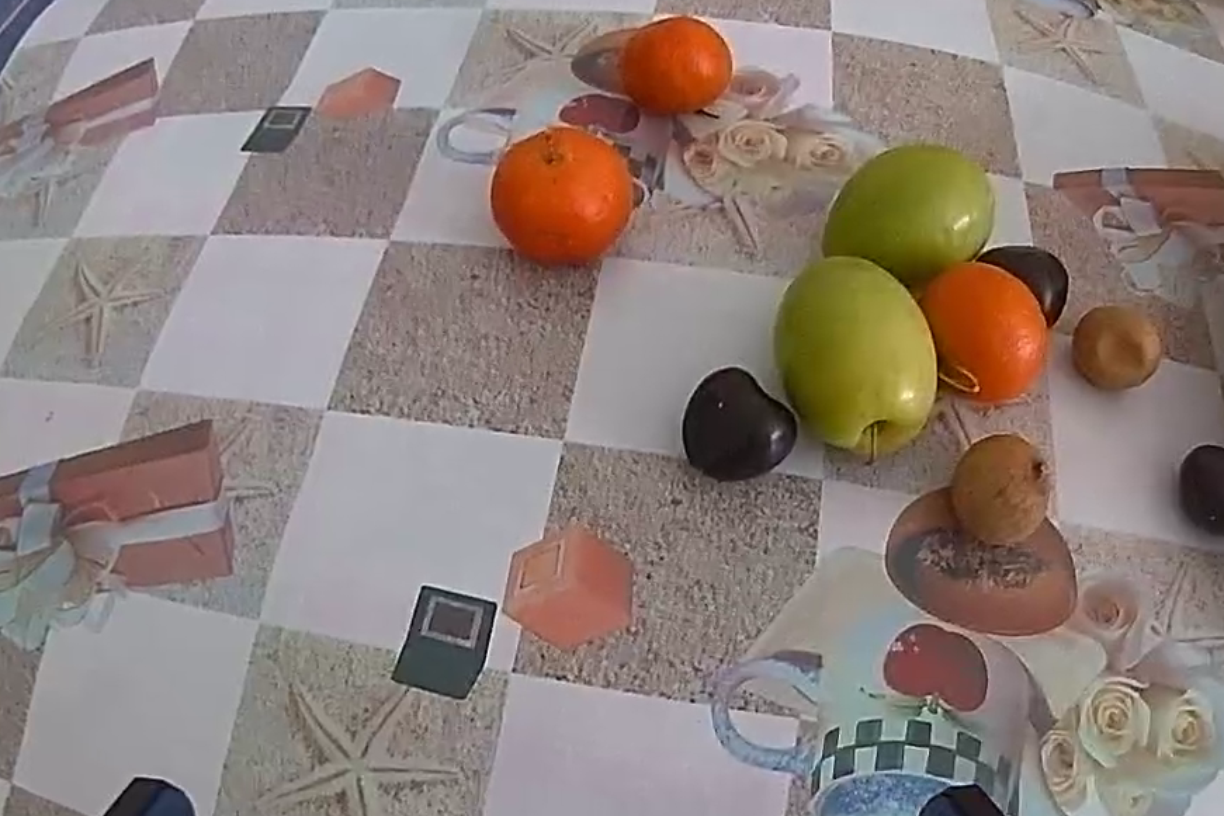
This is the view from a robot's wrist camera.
After rotating the frame by 180°, which direction from the dark plum at <737, 422>, left or right, would you look to find the small brown fruit at <1002, 488>? Answer: left
If a laser pointer held at the dark plum at <737, 422> put its dot on the orange at <985, 330>, in which direction across the image was it shining, right or left? Answer: right
If this image were projected onto a see-through screen, is the lone plum at <1221, 490> on the left or right for viewers on the projector's side? Answer: right
If you kept only the pixel columns with index above width / 2, would the lone plum at <1221, 490> still be visible? Answer: yes
